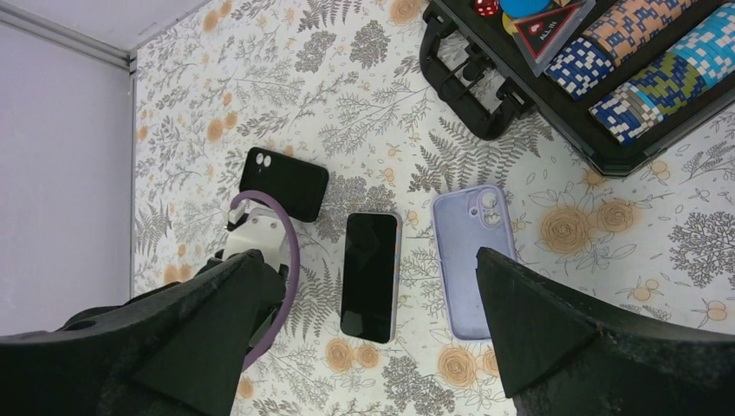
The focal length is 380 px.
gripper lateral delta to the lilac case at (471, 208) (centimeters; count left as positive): -10.3
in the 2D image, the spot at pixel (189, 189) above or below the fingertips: above
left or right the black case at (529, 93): right
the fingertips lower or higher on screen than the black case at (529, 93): lower
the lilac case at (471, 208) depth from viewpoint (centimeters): 38.4
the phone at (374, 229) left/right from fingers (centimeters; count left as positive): -0.4
